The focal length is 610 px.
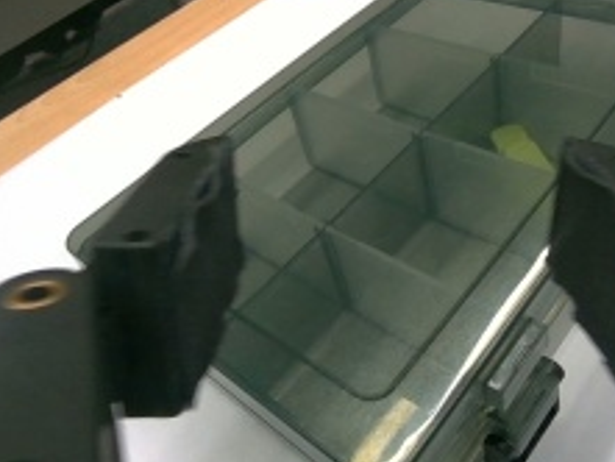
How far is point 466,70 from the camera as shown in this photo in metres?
0.225

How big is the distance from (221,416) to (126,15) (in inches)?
84.19

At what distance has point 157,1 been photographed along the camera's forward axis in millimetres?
2118

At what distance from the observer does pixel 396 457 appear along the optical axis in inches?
4.55

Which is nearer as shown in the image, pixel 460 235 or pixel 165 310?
pixel 165 310

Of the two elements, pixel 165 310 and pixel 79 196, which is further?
pixel 79 196

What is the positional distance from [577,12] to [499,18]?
31mm

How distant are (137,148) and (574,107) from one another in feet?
0.678

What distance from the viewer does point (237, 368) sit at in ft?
0.465

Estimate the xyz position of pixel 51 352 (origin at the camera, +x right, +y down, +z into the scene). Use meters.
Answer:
(-0.027, 0.013, 0.067)

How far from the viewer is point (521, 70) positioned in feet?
0.681

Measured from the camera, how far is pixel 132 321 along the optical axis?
81 millimetres

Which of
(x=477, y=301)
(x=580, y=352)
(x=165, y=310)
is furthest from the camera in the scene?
(x=580, y=352)

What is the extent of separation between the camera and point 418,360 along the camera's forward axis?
129 mm

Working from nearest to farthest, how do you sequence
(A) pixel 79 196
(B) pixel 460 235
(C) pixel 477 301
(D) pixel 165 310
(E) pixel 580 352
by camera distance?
(D) pixel 165 310 < (C) pixel 477 301 < (E) pixel 580 352 < (B) pixel 460 235 < (A) pixel 79 196

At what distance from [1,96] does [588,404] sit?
2050 millimetres

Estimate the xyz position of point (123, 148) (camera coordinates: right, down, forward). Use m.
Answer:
(-0.091, -0.042, 0.310)

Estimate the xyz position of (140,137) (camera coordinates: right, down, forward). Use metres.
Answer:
(-0.084, -0.048, 0.313)

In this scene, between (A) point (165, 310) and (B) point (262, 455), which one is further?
(B) point (262, 455)

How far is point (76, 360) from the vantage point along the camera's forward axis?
2.58 inches

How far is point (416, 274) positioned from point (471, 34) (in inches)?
5.36

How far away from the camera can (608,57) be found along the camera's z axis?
0.677 feet

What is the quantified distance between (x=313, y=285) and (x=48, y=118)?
286 millimetres
